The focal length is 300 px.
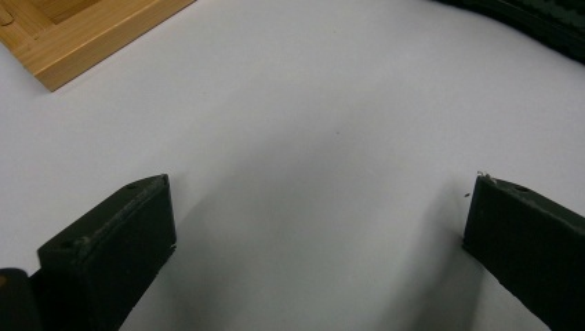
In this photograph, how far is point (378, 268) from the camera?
0.100m

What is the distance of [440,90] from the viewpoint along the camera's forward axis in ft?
0.427

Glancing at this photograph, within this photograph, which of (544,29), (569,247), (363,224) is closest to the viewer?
(569,247)

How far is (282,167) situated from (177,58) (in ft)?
0.240

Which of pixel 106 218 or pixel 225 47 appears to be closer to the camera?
pixel 106 218

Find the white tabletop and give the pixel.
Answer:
[311,104]

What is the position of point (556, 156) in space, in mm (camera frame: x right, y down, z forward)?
(104, -4, 117)

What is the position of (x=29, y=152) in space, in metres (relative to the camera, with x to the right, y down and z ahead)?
(-0.103, -0.005, 0.116)

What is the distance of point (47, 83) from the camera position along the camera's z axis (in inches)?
4.90

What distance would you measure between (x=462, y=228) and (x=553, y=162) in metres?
0.049

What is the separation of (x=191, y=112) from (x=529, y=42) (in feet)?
0.526

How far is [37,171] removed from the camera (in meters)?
0.113

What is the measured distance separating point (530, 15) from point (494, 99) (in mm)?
48

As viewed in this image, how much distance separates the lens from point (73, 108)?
125mm

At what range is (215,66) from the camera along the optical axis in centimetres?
13.5

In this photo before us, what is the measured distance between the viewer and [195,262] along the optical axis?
100 millimetres

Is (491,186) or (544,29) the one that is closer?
(491,186)

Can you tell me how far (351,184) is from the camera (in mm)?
112
